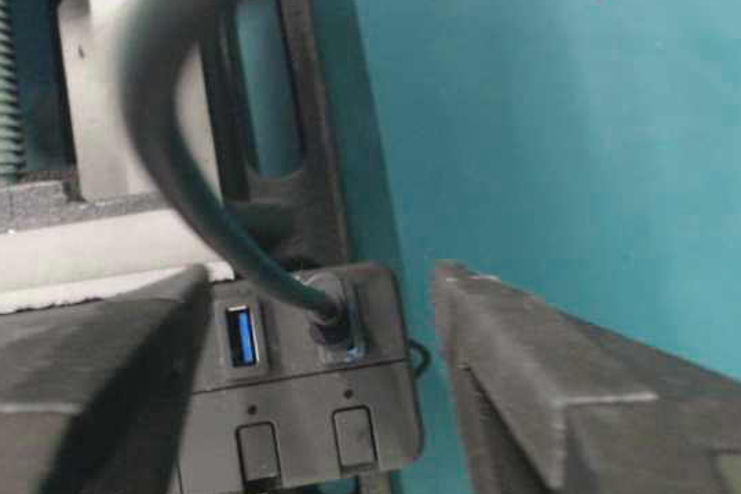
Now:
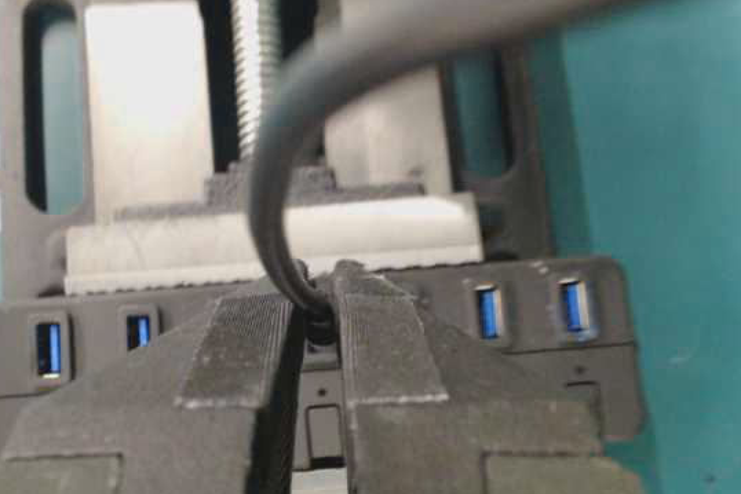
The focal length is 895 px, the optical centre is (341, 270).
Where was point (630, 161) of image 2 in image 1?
[437, 147]
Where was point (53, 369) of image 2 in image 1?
out of view
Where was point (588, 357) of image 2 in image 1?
[356, 378]
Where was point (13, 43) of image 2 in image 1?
out of view
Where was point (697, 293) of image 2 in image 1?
[514, 287]
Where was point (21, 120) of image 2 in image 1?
out of view
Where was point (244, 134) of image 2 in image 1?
out of view
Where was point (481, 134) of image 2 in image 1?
[274, 125]
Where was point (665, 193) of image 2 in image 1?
[477, 179]
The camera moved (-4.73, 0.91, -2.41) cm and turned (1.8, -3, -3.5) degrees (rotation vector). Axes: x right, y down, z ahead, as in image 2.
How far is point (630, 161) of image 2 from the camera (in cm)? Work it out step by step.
Same point in image 1: (437, 147)
Lens distortion: small
Corrected for the turn = (437, 147) rotated by (-1.8, 3, 3.5) degrees = (491, 182)
Parallax in x = 491 − 630 = -139 px
Pixels from centre = 491 − 341 = 150 px
Depth = (focal length × move right − pixels from centre × move ahead) ÷ parallax = (895 × (-4.73) − 150 × (-2.41)) ÷ (-139) = (-4233.35 − (-361.5)) ÷ (-139) = -3871.85 ÷ (-139) = 27.9 cm
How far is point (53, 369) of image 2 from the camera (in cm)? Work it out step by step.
Same point in image 1: out of view, so can't triangulate
Estimated depth ≈ 21.1 cm
